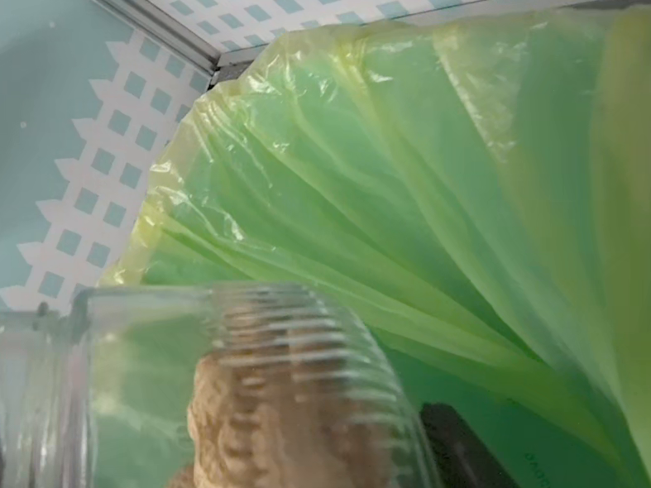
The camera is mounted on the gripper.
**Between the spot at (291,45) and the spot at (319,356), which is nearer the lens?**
In this photo, of the spot at (319,356) and the spot at (291,45), the one closer to the camera is the spot at (319,356).

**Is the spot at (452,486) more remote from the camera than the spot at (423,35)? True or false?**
False.

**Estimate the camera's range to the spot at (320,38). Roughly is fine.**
The z-distance from the camera to the spot at (320,38) is 8 in.

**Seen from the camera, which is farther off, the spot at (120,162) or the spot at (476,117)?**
As for the spot at (120,162) and the spot at (476,117), the farther away is the spot at (120,162).

